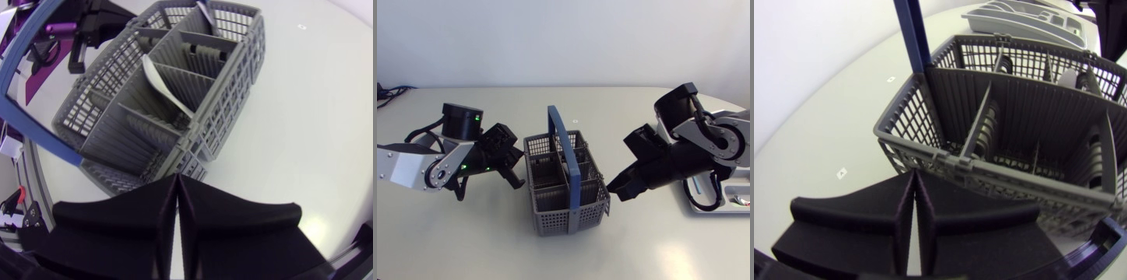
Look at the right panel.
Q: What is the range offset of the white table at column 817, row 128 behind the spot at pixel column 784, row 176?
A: 6.8 cm
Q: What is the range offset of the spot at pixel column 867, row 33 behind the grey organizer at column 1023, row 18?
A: 14.5 cm
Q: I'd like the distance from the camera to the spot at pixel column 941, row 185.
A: 7.6 cm
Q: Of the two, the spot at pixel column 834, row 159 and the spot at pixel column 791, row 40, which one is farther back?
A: the spot at pixel column 791, row 40
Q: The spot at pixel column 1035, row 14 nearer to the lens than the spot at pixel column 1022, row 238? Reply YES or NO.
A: NO
